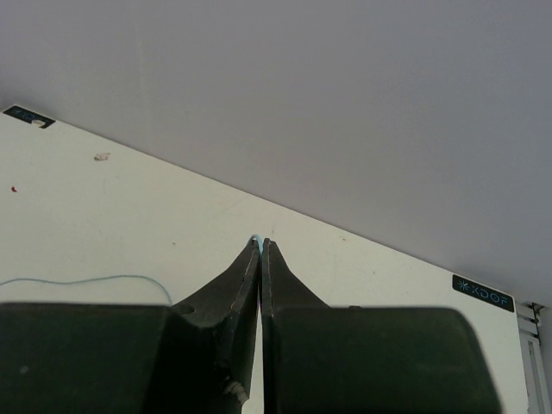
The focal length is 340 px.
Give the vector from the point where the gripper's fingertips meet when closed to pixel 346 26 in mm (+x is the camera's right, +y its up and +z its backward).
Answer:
(93, 245, -263)

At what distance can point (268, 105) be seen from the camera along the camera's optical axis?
1.731 feet

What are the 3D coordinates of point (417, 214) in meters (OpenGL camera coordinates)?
(0.237, -0.004, -0.567)

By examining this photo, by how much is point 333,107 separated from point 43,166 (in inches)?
21.86

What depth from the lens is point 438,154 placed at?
1.584 feet

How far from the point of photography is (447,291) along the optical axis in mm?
592

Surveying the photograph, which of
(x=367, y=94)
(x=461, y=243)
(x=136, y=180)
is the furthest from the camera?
(x=136, y=180)

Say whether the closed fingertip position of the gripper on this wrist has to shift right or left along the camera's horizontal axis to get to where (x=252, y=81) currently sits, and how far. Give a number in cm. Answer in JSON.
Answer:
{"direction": "left", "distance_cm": 3.0}

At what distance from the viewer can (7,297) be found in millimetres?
476

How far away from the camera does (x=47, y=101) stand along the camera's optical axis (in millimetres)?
707

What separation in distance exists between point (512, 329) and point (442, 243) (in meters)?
0.179

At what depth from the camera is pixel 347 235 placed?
0.641 metres

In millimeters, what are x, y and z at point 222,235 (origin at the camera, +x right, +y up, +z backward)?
(-94, -42, -599)

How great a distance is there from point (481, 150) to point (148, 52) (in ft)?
1.712

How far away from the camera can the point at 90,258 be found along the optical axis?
0.534 m

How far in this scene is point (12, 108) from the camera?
2.414 ft

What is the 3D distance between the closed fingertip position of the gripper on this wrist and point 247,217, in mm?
487

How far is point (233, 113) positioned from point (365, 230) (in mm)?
319

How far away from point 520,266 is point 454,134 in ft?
0.932

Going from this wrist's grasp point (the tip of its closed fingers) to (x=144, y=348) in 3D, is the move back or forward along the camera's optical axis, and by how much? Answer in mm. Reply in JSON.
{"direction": "back", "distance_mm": 117}

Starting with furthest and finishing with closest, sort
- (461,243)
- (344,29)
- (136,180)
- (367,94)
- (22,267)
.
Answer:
(136,180) > (461,243) > (22,267) > (367,94) > (344,29)

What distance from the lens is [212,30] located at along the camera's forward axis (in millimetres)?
476

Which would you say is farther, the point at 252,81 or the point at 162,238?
the point at 162,238

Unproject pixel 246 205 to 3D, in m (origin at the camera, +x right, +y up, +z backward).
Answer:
(-0.058, 0.012, -0.652)

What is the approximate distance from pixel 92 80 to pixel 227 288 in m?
0.678

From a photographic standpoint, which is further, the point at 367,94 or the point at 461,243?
the point at 461,243

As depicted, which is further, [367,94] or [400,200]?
[400,200]
